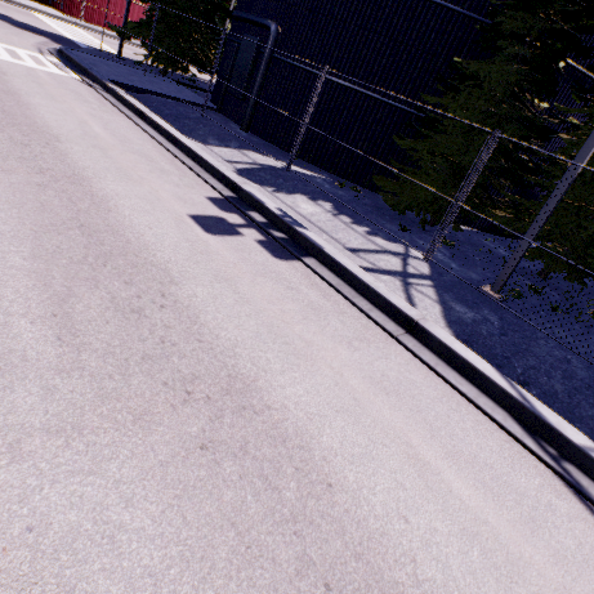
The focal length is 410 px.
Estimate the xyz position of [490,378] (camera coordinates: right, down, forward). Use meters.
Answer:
(2.56, 1.05, 5.63)

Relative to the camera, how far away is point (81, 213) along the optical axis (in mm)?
5814

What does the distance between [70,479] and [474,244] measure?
13067 millimetres

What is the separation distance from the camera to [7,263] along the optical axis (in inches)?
171

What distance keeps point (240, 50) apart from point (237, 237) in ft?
40.2

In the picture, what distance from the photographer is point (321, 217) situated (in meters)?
10.3

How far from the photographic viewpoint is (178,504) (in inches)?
117

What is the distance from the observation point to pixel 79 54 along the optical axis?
52.9 ft

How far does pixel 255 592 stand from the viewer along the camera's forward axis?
2730mm

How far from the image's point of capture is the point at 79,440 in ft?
10.1

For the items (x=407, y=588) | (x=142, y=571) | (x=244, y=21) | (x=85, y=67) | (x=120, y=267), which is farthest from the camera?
(x=244, y=21)

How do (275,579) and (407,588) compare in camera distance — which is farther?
(407,588)

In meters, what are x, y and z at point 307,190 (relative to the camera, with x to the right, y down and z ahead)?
(0.29, -3.06, 11.40)

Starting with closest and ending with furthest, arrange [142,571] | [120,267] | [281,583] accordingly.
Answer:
1. [142,571]
2. [281,583]
3. [120,267]

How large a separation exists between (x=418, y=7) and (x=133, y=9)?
33878mm

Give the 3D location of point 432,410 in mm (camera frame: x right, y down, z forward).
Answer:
(1586, 1302, 5012)

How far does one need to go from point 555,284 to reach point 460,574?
38.2 feet

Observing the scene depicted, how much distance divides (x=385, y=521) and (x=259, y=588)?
47.7 inches

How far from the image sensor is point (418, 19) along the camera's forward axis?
12111mm

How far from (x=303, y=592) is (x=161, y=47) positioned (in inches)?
854

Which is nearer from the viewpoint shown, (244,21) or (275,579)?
(275,579)

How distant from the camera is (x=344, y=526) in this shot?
333 centimetres

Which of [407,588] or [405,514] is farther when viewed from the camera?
[405,514]
